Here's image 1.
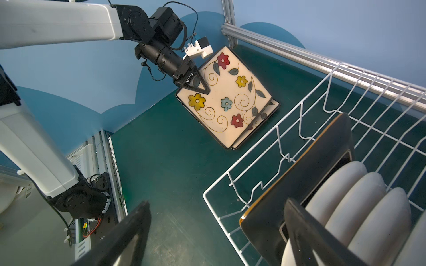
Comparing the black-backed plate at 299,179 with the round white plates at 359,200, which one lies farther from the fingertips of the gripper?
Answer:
round white plates
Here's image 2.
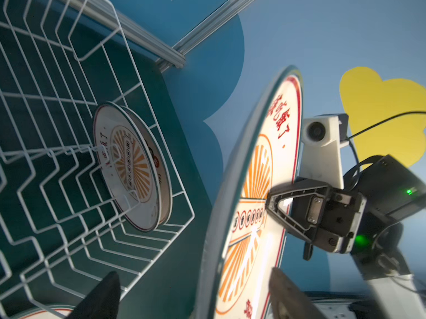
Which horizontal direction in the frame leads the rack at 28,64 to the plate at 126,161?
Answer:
right
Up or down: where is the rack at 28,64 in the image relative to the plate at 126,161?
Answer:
up
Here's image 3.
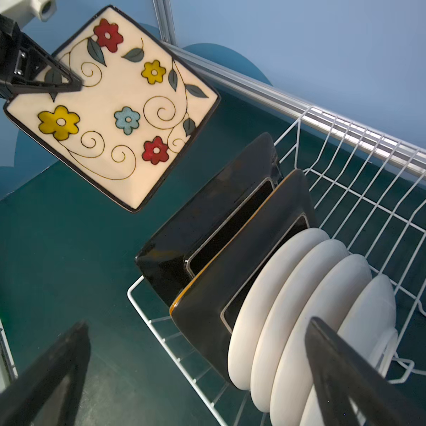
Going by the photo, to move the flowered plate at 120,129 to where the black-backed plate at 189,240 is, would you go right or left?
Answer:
right
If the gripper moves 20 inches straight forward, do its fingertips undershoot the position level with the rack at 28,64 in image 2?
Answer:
no
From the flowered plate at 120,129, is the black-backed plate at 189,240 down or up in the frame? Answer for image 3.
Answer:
down
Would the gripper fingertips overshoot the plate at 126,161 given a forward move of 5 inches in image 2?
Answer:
no
